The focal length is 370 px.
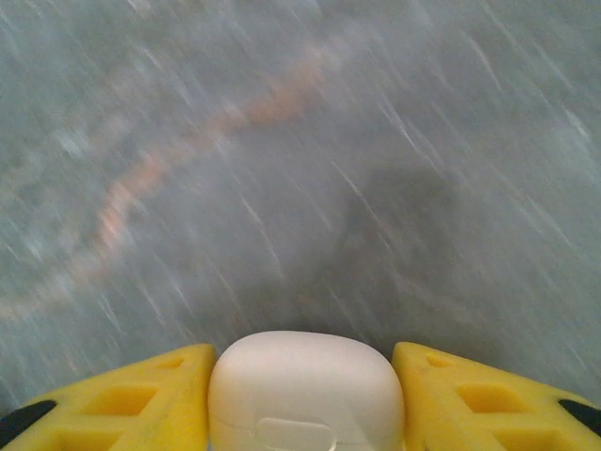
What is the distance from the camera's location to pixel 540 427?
5.7cm

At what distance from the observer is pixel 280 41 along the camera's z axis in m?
0.099

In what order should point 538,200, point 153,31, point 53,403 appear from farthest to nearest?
point 153,31, point 538,200, point 53,403

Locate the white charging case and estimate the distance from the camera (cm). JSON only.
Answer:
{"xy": [305, 390], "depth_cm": 7.6}

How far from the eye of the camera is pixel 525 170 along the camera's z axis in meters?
0.086

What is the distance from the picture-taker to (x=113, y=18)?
0.364ft

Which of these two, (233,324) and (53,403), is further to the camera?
(233,324)

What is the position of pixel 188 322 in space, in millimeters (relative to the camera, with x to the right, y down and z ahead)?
(-34, 29, 108)

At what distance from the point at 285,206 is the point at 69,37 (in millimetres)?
89

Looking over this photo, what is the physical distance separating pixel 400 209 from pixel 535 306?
1.53 inches

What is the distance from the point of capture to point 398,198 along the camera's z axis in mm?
93

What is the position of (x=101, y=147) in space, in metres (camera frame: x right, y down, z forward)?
(-0.063, -0.023, 0.113)

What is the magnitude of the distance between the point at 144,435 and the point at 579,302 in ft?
0.306

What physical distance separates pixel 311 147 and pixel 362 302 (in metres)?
0.043

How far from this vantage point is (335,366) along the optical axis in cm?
7.9

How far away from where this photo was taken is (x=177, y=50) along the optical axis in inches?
4.18

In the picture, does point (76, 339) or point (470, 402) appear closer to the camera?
point (470, 402)

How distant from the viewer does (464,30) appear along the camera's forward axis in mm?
88
